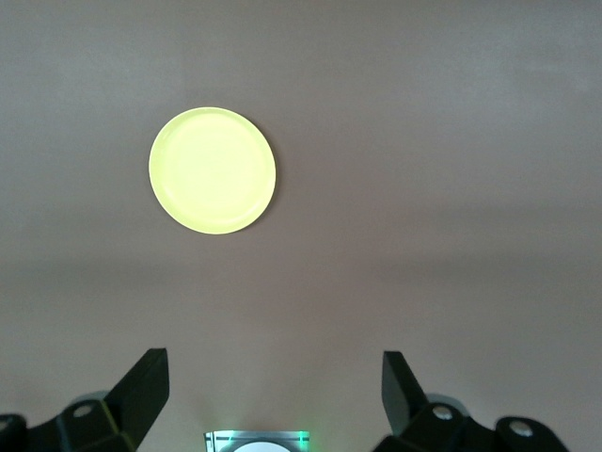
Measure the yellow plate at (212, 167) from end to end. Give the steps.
Actual span ≈ 18.5 cm
Endpoints: (212, 107), (212, 233)
Span in pixels = 233 − 107 = 126 px
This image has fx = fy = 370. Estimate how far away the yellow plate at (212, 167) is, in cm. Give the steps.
Depth = focal length × actual span / span in pixels = 370 × 18.5 / 126 = 54.3 cm
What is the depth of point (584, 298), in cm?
60.2
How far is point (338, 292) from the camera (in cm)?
60.2
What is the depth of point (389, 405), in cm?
13.5
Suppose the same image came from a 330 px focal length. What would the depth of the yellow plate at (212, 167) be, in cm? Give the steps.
Depth = focal length × actual span / span in pixels = 330 × 18.5 / 126 = 48.5 cm
